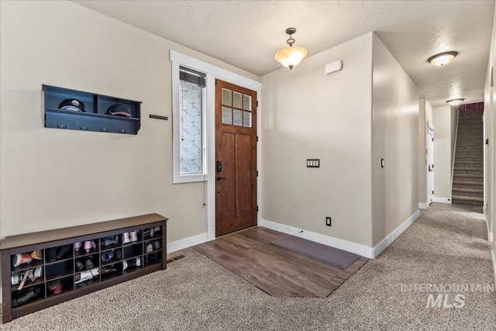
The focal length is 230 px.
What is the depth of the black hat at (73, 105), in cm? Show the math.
Edge pixels: (59, 104), (84, 106)
True size across the view ≈ 24.5 cm
Size in pixels = sqrt((84 - 59)^2 + (106 - 104)^2) = 25 px
Depth = focal length * true size / size in pixels = 230 * 24.5 / 25 = 225.4 cm
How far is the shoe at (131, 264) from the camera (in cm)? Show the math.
Edge pixels: (123, 265), (141, 261)
True size across the view ≈ 19.9 cm
Size in pixels = sqrt((141 - 123)^2 + (265 - 261)^2) = 18 px
Depth = focal length * true size / size in pixels = 230 * 19.9 / 18 = 254.3 cm
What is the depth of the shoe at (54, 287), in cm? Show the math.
Edge pixels: (47, 286), (63, 286)
True size across the view ≈ 13.8 cm
Size in pixels = 63 - 47 = 16 px
Depth = focal length * true size / size in pixels = 230 * 13.8 / 16 = 198.4 cm
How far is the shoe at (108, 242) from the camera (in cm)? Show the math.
Edge pixels: (100, 243), (119, 240)
True size across the view ≈ 19.3 cm
Size in pixels = sqrt((119 - 100)^2 + (243 - 240)^2) = 19 px
Depth = focal length * true size / size in pixels = 230 * 19.3 / 19 = 233.6 cm
